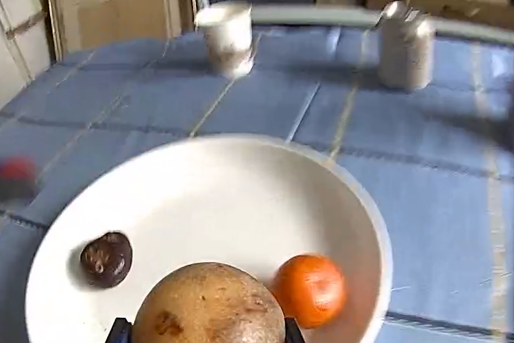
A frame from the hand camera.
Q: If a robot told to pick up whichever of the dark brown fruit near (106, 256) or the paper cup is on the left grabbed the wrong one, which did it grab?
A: the paper cup
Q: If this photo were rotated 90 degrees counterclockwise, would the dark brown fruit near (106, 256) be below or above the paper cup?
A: below
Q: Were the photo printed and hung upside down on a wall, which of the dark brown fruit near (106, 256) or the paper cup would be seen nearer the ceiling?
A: the dark brown fruit
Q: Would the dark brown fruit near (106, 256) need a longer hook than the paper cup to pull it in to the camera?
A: no
